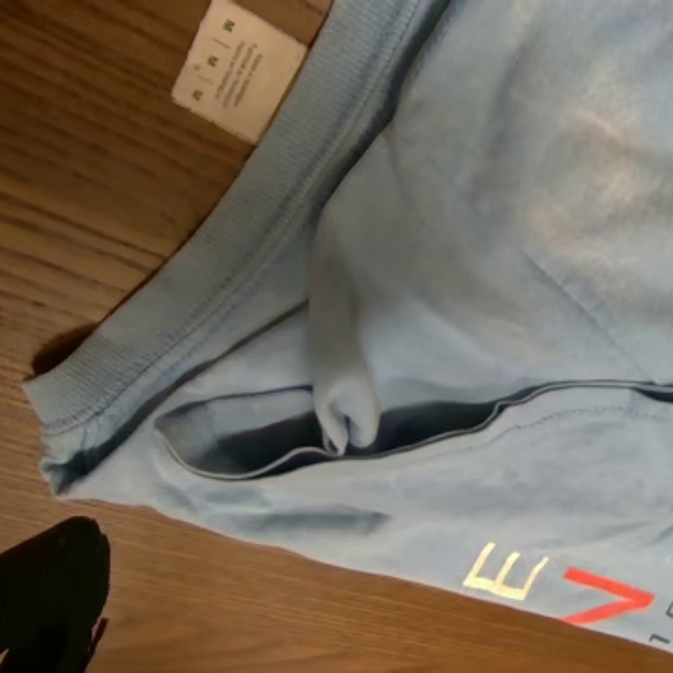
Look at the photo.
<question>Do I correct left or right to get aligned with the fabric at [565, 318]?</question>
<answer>Right</answer>
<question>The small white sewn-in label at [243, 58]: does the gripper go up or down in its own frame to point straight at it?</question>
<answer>Up</answer>
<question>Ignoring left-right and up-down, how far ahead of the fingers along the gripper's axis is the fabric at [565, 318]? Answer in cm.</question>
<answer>Roughly 10 centimeters</answer>
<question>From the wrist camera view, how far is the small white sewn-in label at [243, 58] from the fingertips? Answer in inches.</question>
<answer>Roughly 5 inches</answer>
